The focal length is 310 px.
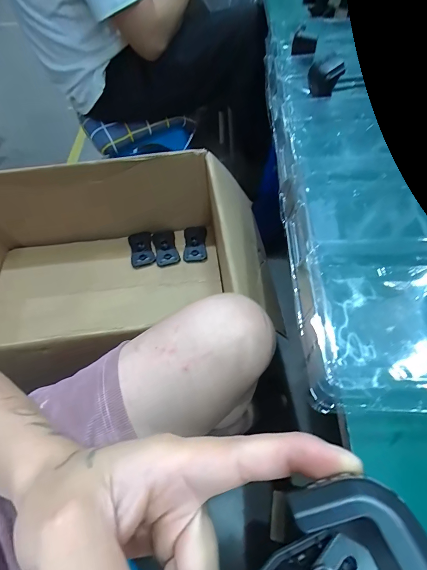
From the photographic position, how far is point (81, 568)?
104 millimetres

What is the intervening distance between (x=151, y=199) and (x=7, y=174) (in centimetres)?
30.5

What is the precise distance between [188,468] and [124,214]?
759 mm

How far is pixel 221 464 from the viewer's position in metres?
0.12

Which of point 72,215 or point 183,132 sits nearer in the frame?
point 72,215

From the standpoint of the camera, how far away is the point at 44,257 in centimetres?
81.2

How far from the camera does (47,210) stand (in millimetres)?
752

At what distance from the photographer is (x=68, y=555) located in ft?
0.34

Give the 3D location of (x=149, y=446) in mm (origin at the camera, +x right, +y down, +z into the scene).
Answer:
(-28, 70, 134)

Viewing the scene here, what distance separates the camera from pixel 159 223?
2.787ft

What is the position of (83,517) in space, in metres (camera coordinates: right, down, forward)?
(-0.048, 0.086, 0.114)

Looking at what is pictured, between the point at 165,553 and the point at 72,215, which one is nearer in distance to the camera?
the point at 165,553

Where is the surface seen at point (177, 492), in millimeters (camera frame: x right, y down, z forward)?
(-15, 84, 126)

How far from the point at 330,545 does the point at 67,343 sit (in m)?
0.42

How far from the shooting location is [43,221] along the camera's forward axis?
77.8 cm

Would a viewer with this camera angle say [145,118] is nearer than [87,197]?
No

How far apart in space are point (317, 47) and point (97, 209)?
0.58m

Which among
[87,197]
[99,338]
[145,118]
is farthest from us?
[145,118]

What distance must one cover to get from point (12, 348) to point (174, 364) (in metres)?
0.30

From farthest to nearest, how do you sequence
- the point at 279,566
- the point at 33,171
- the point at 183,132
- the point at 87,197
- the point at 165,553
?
the point at 183,132 > the point at 87,197 > the point at 33,171 > the point at 165,553 > the point at 279,566

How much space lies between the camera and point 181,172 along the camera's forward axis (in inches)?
27.47

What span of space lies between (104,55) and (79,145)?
0.90m

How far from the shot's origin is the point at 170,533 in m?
0.13
